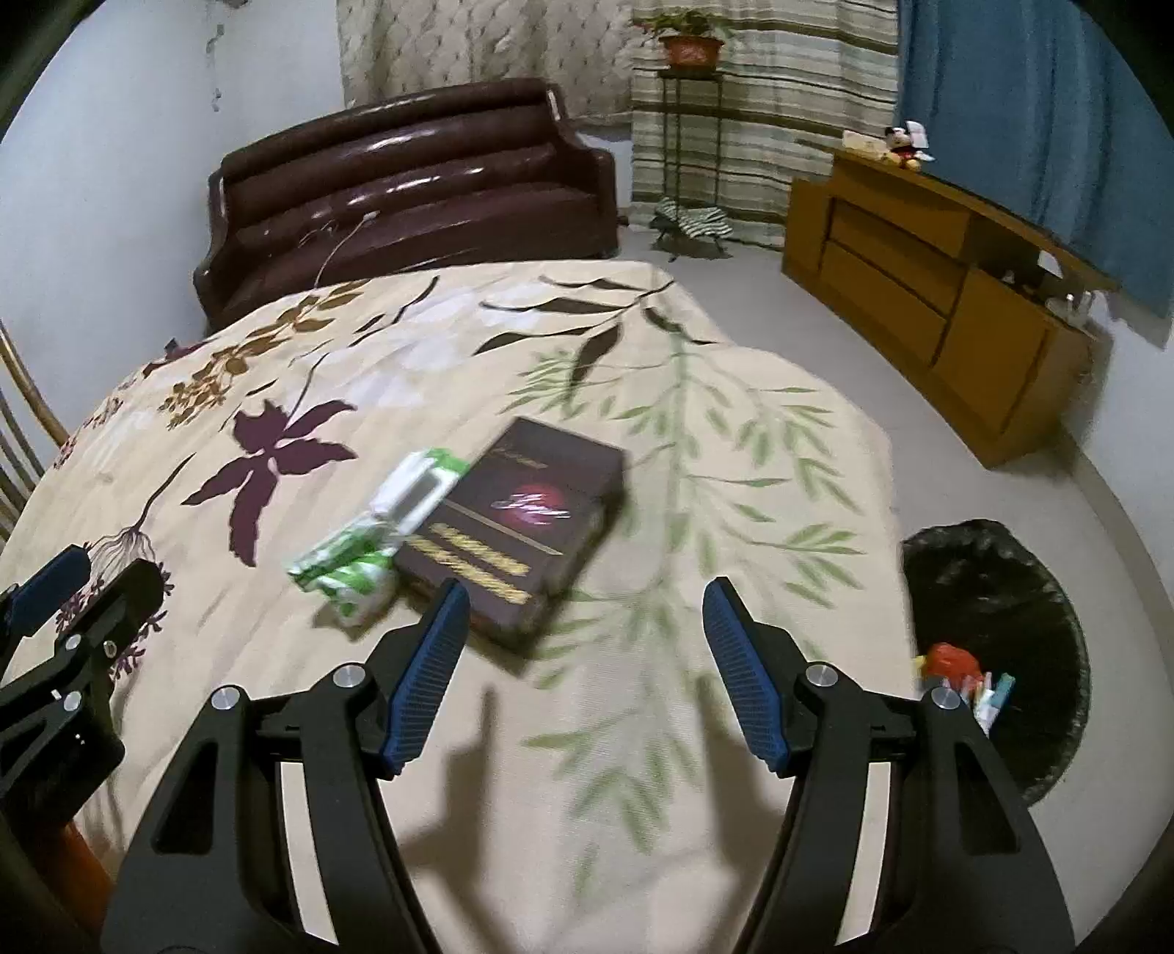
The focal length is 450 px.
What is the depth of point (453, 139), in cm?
173.7
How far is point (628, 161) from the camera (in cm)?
212.0
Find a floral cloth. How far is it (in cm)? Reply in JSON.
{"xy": [585, 800], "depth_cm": 11.0}
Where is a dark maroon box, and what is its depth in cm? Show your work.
Position in the image: (519, 525)
Edges: (461, 478), (582, 564)
Span in pixels = √((582 − 461)² + (564 − 478)²) = 148 px
True span ≈ 5.7 cm
Distance from the camera = focal length × true span / span in pixels = 450 × 5.7 / 148 = 17.3 cm
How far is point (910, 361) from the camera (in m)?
1.20
